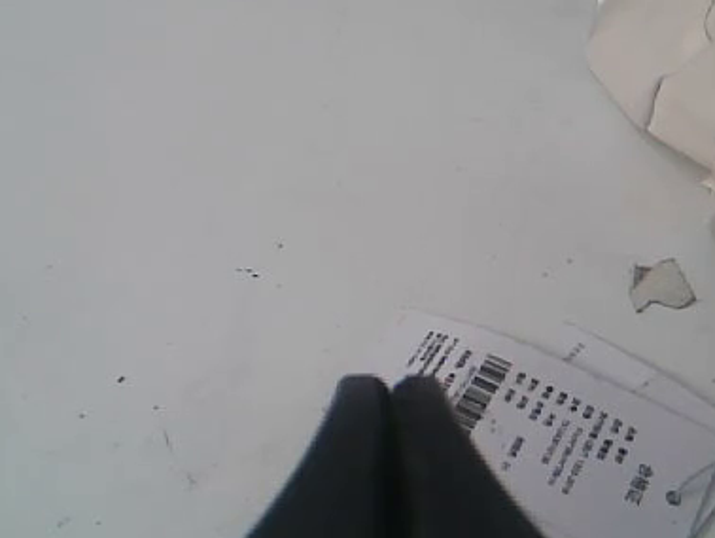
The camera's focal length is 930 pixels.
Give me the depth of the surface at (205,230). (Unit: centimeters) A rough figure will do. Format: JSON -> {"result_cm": 33}
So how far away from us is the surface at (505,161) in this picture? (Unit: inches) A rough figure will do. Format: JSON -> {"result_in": 13}
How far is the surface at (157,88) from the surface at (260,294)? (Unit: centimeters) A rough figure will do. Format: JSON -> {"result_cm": 13}
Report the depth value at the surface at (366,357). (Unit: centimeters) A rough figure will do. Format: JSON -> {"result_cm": 29}
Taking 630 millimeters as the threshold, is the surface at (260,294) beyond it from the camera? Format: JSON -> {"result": false}
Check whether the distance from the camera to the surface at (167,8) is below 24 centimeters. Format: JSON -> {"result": false}
